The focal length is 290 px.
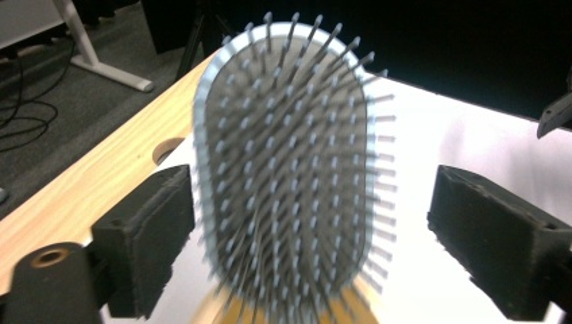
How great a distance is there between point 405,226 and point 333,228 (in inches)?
8.13

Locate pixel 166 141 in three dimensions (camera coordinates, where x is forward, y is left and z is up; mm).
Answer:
(344, 141, 25)

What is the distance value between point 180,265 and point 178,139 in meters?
0.16

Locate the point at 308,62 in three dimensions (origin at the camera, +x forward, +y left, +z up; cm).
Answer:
(10.2, -0.8, 3.5)

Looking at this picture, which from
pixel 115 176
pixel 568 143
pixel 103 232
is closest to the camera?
pixel 103 232

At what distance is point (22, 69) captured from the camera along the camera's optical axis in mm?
1483

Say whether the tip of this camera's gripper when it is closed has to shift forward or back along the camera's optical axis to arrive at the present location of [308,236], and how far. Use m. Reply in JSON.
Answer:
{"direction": "back", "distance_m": 0.018}

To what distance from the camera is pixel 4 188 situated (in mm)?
1039

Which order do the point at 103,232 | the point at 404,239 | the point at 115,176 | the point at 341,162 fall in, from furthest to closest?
the point at 115,176 > the point at 404,239 > the point at 341,162 > the point at 103,232

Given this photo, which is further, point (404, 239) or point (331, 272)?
point (404, 239)

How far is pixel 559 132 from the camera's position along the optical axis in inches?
15.04

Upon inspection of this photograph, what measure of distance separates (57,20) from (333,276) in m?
1.78

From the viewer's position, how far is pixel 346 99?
104mm

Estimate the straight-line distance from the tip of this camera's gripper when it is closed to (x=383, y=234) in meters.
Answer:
0.19

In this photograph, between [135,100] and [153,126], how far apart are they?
3.969ft

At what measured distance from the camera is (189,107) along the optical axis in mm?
389

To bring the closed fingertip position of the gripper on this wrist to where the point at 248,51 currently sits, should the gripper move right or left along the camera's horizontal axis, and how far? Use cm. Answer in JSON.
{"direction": "left", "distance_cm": 2.3}

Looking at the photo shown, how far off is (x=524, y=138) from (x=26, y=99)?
1813 millimetres

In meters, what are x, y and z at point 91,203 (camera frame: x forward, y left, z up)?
(0.288, 0.194, -0.041)

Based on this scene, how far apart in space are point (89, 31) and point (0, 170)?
109.8cm

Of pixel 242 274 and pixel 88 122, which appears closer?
pixel 242 274

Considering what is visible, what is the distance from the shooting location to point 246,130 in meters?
0.09

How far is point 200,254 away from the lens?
245 millimetres

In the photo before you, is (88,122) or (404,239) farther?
(88,122)

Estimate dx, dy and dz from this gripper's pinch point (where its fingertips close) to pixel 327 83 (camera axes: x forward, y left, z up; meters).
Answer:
(-0.011, -0.005, 0.035)

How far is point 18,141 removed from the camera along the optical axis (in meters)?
1.18

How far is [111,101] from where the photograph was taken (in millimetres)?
1388
